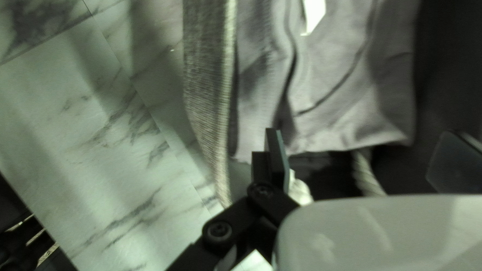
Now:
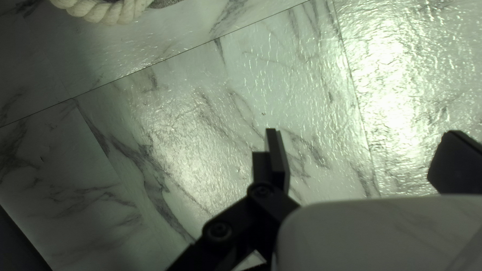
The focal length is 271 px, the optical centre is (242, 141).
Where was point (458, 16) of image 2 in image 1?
out of view
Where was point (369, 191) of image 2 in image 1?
out of view
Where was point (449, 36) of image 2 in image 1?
out of view
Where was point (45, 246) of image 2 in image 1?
out of view
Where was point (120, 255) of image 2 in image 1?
out of view
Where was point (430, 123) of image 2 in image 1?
out of view
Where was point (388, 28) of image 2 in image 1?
out of view
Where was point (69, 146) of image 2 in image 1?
out of view
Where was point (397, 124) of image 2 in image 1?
out of view
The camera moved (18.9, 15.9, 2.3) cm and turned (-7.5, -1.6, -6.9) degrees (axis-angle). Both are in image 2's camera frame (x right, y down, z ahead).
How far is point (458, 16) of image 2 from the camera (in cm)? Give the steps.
Match in image 1: out of view, so can't triangulate
Depth: about 29.5 cm
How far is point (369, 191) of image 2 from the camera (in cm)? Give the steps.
Match in image 1: out of view, so can't triangulate
Depth: about 36.1 cm
